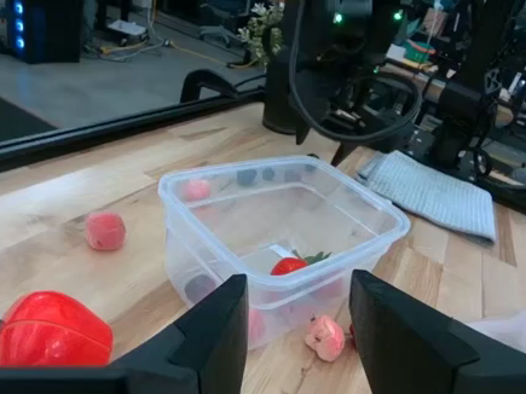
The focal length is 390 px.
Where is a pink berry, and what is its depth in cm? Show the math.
Pixel: (105, 229)
Edge pixels: (105, 212), (105, 249)
Size in pixels = 249 - 212 = 37 px
Real size ≈ 2.9 cm
Depth = focal length * real size / size in pixels = 390 * 2.9 / 37 = 30.6 cm
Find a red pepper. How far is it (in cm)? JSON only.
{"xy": [48, 332], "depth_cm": 18.4}
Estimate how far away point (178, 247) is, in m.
0.264
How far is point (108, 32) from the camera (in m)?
3.824
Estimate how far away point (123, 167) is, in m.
0.423
